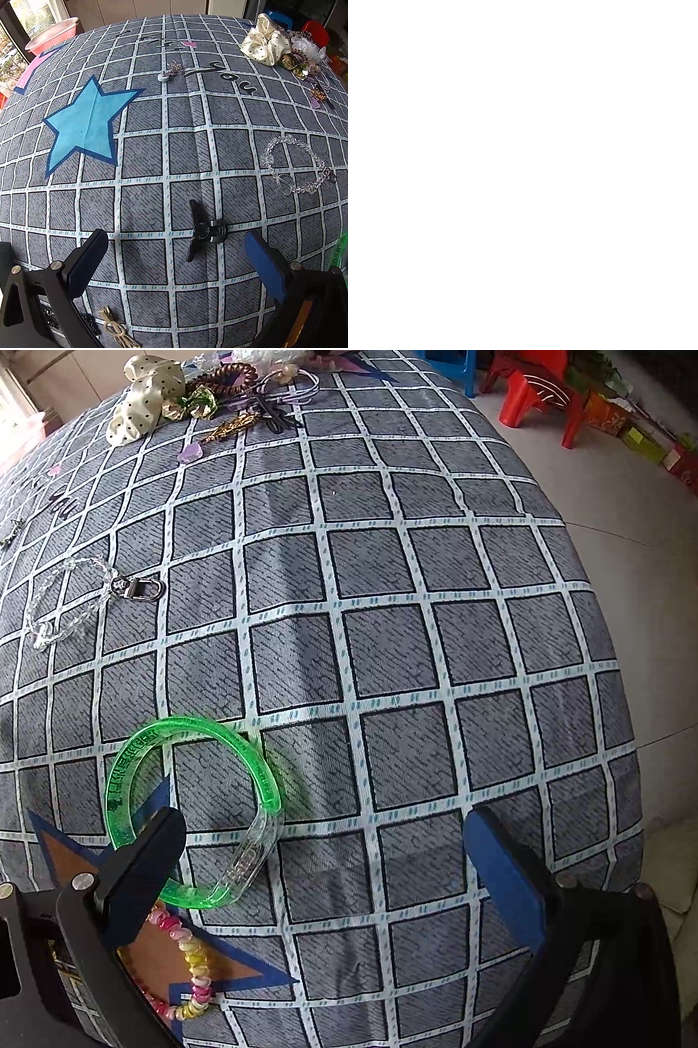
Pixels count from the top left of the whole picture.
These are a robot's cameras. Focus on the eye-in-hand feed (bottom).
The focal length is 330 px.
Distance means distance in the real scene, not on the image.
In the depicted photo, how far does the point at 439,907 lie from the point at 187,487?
0.821 feet

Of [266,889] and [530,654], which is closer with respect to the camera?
[266,889]

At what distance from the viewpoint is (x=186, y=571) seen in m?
0.136

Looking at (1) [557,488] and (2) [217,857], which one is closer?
(2) [217,857]

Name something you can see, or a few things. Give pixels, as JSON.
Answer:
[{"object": "clear bead bracelet", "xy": [63, 602]}, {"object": "green translucent bangle", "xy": [193, 811]}, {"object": "pastel bead bracelet", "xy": [187, 966]}]

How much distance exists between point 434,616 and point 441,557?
0.033 meters

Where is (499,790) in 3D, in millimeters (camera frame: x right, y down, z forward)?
(63, 37, 123)

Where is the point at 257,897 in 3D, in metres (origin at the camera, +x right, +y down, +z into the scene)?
(-0.036, 0.079, 0.111)

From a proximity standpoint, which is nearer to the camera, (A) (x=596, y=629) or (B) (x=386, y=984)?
(B) (x=386, y=984)

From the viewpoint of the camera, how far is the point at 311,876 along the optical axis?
114 millimetres

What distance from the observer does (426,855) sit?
0.117 meters

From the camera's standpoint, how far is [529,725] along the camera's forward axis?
0.420 feet

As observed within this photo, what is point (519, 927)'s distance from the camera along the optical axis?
6.2cm

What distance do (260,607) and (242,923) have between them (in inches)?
5.30

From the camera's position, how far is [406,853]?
0.117 metres

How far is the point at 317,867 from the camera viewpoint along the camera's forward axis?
0.115 m

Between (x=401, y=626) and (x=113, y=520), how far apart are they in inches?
7.23

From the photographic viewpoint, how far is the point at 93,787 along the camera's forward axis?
116 millimetres
